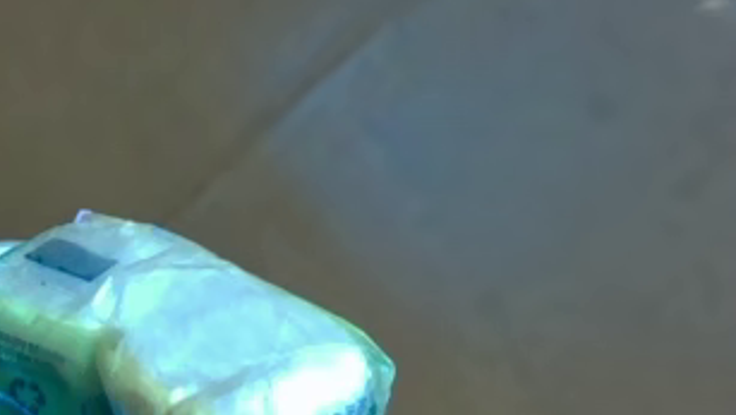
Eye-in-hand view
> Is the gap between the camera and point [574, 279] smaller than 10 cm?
No.
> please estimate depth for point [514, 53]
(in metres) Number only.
0.194
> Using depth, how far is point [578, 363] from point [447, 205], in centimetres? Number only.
5.7
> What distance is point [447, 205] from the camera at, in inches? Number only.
8.3
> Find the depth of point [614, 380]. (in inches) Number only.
8.5
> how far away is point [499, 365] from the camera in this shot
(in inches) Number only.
8.8
